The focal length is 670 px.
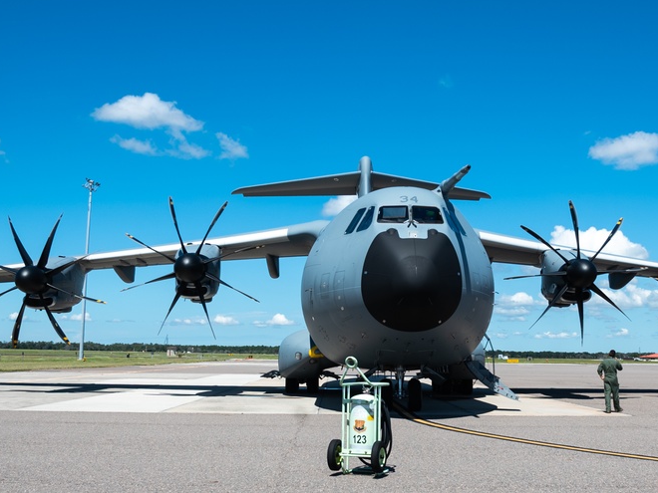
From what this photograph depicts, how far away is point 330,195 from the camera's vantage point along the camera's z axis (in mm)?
19587

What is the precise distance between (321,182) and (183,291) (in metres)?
4.73

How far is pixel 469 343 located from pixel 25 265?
13419mm

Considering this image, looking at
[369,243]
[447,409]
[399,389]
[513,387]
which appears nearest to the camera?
[369,243]

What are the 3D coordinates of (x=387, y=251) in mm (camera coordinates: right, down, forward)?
(973, 86, 11008)

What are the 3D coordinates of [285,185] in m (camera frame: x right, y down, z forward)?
(-1.16, -1.65, 18.29)

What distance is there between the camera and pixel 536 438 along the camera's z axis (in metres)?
9.53

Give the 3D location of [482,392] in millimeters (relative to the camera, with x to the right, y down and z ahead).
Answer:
(4645, 4450, 19840)

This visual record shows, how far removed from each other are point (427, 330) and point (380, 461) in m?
4.38

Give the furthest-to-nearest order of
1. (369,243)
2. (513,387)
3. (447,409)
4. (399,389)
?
(513,387)
(399,389)
(447,409)
(369,243)

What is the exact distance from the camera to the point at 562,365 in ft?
242

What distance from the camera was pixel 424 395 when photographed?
1812cm

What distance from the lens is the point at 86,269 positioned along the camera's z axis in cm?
2146

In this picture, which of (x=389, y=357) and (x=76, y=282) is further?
(x=76, y=282)

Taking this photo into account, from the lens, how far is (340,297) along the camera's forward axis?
38.3ft

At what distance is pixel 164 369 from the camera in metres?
40.2

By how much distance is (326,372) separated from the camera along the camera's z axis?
63.0 ft

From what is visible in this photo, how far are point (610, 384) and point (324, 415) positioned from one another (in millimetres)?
6410

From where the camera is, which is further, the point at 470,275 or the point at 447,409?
the point at 447,409

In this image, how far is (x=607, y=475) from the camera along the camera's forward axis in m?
6.66

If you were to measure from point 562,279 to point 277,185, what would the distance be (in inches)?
313

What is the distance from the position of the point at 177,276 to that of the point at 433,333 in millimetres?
8515

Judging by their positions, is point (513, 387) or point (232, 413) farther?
point (513, 387)
